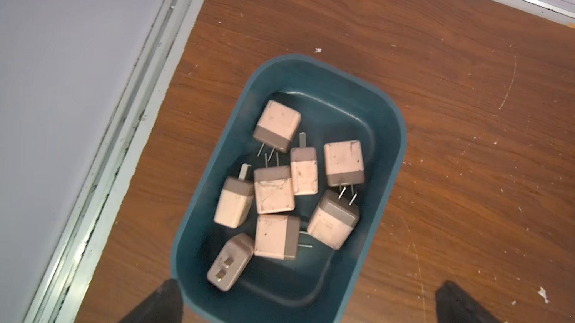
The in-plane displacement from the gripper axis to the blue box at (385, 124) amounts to 8.7 cm right and 3.4 cm down.
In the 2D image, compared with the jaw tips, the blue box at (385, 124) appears higher.
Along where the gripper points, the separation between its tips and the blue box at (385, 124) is 18.9 cm.
